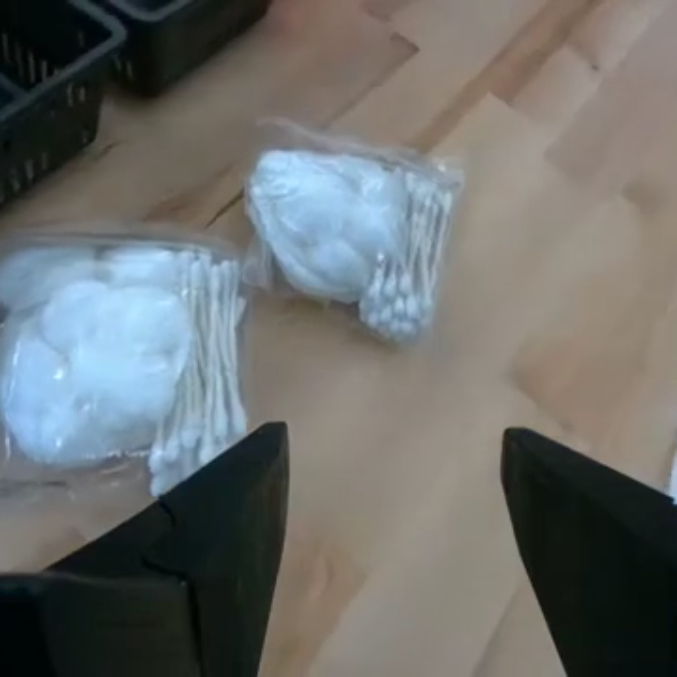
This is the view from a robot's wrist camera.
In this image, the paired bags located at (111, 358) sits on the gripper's left.
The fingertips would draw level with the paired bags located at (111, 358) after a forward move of 3.1 inches.
